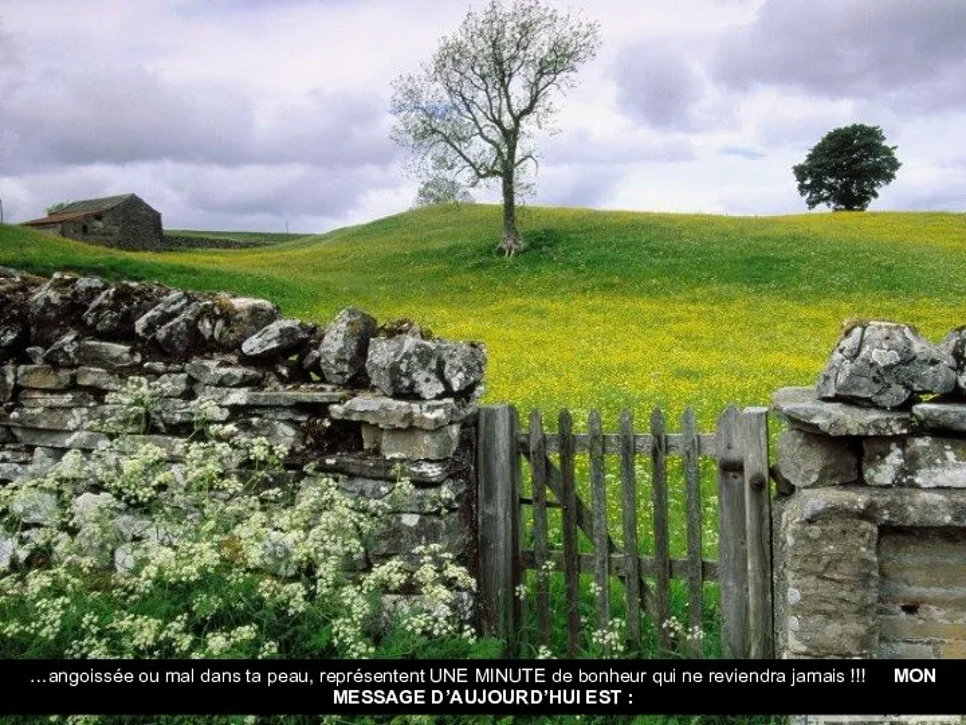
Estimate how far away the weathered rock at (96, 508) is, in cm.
530.1
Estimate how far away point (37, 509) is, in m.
5.441
